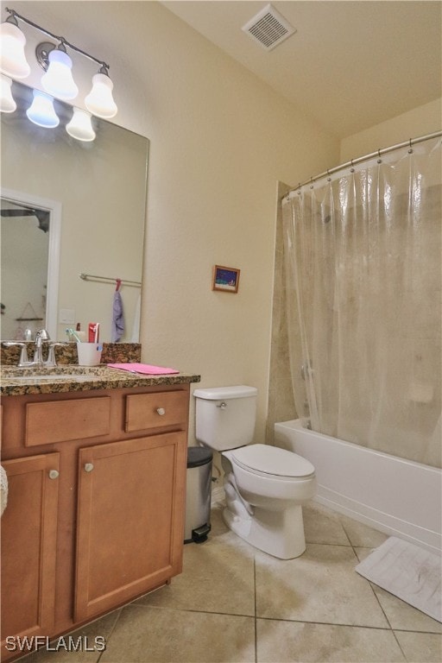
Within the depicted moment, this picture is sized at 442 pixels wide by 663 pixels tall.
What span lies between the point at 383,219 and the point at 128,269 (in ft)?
4.68

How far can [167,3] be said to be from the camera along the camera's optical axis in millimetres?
1697

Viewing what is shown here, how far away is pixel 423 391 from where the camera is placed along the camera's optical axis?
1784 millimetres

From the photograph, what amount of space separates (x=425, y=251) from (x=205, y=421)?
1470 millimetres

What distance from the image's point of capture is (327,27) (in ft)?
5.87

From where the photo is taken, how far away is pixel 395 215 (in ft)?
6.09

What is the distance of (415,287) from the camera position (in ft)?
5.87

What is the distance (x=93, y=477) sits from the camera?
1.05m

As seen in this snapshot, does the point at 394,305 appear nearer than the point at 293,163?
Yes

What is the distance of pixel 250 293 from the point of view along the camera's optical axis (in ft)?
7.26

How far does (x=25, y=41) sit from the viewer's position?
1.29m

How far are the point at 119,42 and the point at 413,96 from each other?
1891 millimetres

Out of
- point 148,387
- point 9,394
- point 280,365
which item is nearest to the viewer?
point 9,394

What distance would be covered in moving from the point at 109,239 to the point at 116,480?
106cm

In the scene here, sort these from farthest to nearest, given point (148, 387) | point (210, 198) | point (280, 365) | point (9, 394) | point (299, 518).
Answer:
point (280, 365)
point (210, 198)
point (299, 518)
point (148, 387)
point (9, 394)

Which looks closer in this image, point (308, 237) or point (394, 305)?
point (394, 305)

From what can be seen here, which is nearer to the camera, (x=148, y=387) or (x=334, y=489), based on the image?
(x=148, y=387)

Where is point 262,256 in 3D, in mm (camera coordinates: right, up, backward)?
(275, 500, -2264)

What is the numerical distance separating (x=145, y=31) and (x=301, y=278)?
1.56m

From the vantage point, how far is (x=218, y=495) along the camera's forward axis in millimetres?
2055

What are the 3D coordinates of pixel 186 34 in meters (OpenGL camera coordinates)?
(-0.19, 1.59, -1.81)

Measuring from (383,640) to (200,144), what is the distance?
2.34 metres

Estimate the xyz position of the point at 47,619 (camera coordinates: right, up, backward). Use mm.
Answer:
(-503, -837, -982)
